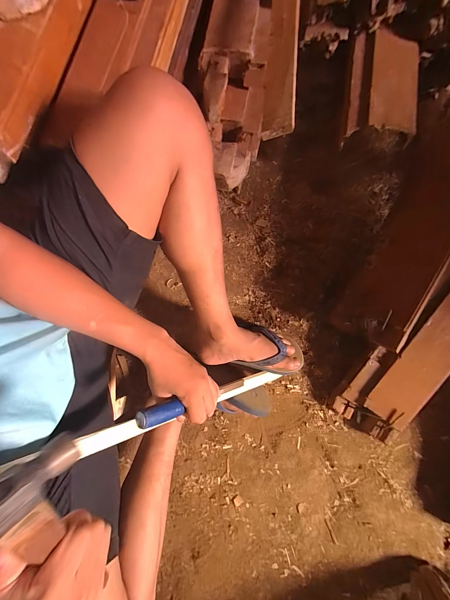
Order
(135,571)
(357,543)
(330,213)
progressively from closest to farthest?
1. (135,571)
2. (357,543)
3. (330,213)

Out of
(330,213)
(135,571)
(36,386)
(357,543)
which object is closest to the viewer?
(36,386)

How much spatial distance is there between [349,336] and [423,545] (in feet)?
1.46

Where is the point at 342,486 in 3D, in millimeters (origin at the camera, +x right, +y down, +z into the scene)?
(258, 407, 515)

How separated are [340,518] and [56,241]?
73.5 cm

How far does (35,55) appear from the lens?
1.071ft

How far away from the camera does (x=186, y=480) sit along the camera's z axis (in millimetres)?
534

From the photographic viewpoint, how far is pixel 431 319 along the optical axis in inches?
18.63

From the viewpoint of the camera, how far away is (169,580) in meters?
0.50

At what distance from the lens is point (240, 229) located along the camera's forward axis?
65.7 centimetres

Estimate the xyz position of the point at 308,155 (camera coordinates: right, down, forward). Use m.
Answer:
(0.253, -0.435, 0.717)

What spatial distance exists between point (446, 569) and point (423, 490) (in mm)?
139

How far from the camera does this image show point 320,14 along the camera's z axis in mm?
531

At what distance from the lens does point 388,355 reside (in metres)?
0.49

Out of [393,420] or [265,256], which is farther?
[265,256]

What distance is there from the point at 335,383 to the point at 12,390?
1.901 feet

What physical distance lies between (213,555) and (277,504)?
168 millimetres

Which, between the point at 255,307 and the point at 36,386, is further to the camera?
the point at 255,307

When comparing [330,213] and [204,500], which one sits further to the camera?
[330,213]

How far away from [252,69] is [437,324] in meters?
0.61

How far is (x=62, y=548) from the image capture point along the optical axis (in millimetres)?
200

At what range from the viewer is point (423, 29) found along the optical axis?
0.50m

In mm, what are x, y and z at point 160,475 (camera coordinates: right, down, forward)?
(-117, 322, 437)
